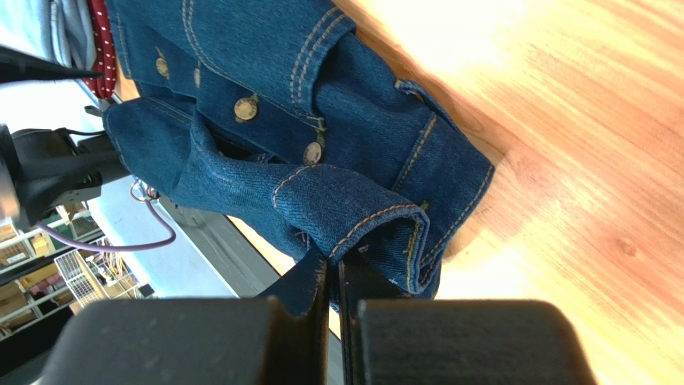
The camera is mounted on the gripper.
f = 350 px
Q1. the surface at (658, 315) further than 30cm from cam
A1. no

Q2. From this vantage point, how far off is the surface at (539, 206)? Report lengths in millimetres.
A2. The surface at (539, 206) sits about 172mm away.

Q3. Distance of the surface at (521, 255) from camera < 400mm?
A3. yes

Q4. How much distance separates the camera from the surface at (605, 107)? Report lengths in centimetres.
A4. The surface at (605, 107) sits about 13.9cm away.

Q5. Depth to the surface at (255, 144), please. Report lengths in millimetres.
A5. It's 252mm away.

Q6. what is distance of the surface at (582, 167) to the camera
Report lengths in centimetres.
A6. Maybe 15.3cm.

